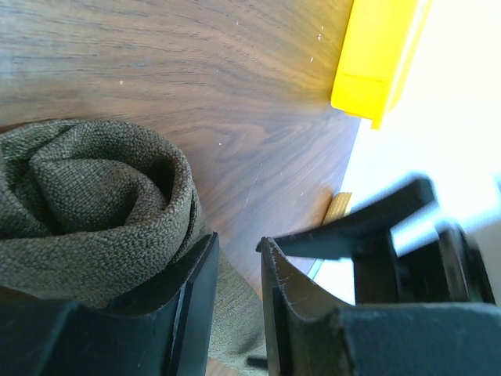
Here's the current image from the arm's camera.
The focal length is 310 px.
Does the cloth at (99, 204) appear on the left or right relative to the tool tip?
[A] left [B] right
A
